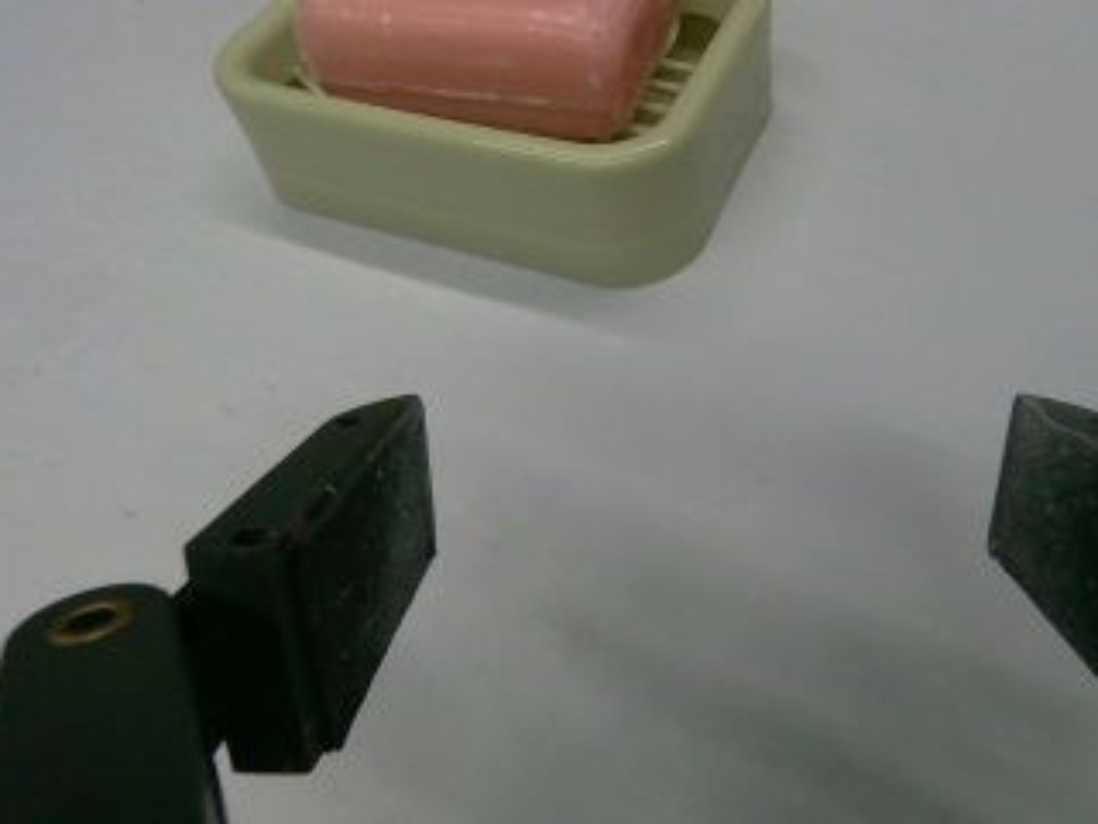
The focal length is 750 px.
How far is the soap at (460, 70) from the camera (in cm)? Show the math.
True size ≈ 7.7 cm
Edges: (310, 70), (653, 70)
Size in pixels = 653 − 310 = 343 px
Depth = focal length × true size / size in pixels = 750 × 7.7 / 343 = 16.8 cm
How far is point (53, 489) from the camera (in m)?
0.154
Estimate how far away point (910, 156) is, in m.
0.185
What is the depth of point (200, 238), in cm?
19.1
